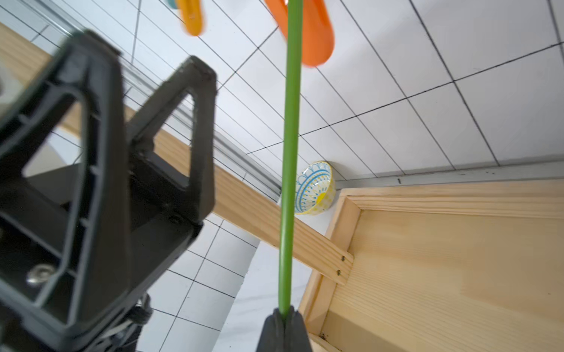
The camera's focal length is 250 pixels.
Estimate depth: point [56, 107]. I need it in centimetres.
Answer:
6.9 cm or so.
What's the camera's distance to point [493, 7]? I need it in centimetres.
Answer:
The depth is 22.6 cm.
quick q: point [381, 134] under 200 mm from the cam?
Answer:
no
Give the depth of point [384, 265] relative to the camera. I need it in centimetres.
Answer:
It's 36.4 cm away.
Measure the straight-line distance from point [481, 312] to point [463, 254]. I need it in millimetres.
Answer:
It comes to 61 mm.
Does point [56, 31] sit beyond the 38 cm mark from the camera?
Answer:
yes
